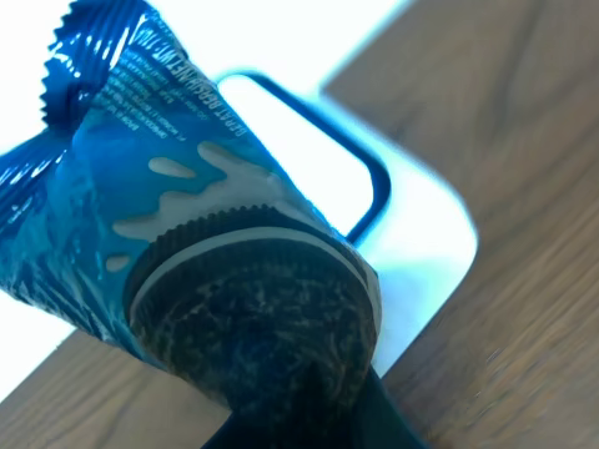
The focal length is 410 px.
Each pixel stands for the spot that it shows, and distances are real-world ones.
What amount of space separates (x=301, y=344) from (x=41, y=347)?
267 millimetres

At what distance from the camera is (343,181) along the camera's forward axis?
132mm

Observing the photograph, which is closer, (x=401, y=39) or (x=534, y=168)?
(x=534, y=168)

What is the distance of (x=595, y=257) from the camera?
153 millimetres

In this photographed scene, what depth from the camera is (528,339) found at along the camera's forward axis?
153 mm

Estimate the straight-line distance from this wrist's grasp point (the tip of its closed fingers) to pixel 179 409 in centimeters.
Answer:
15.2

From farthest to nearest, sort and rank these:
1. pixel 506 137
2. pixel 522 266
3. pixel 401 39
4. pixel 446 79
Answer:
pixel 401 39, pixel 446 79, pixel 506 137, pixel 522 266

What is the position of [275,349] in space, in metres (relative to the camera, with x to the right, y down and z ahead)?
(-0.004, 0.022, 0.070)

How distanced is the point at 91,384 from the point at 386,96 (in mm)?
242

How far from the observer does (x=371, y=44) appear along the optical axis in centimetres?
23.4

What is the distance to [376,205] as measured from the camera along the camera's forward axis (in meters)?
0.127

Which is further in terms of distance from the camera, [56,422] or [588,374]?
[56,422]

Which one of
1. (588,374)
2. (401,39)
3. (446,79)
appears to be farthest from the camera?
(401,39)

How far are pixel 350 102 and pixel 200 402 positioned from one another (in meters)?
0.181

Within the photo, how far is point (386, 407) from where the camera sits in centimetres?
6.6

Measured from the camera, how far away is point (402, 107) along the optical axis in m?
0.211

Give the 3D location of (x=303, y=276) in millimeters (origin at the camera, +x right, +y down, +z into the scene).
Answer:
(1, 10, 78)

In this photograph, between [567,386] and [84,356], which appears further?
[84,356]

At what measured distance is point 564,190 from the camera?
0.542ft

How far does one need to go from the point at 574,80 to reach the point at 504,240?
82 millimetres

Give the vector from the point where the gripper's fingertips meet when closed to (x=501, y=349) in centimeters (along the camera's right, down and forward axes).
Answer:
(7.8, 1.5, 6.1)

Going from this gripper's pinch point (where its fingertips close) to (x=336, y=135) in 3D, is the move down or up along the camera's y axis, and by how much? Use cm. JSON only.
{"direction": "up", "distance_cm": 6.4}

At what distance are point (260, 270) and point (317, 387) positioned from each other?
2.4 centimetres

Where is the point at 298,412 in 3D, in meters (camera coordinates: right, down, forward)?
(0.000, 0.030, 0.065)

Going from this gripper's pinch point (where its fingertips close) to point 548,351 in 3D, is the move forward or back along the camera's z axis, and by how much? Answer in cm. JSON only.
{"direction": "forward", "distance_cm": 5.4}

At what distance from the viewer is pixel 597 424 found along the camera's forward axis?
0.136 metres

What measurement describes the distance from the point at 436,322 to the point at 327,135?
9.2cm
